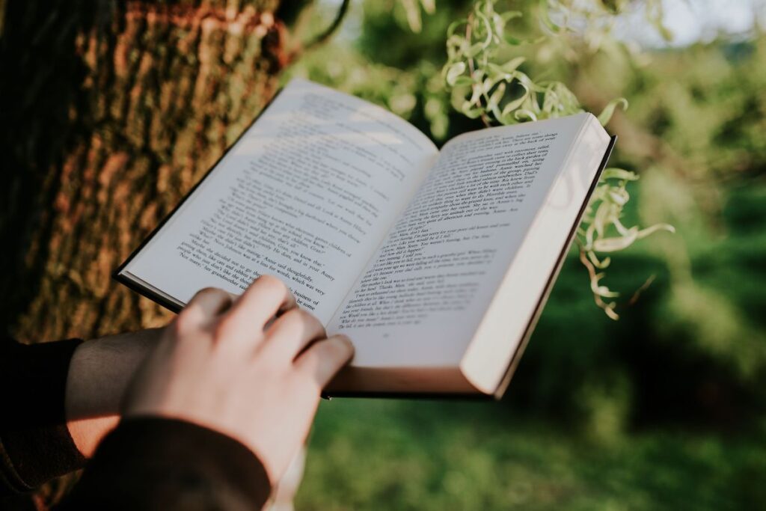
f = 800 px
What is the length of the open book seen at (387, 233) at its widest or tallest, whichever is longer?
25.0 centimetres

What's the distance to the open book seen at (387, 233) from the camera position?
52.3 centimetres

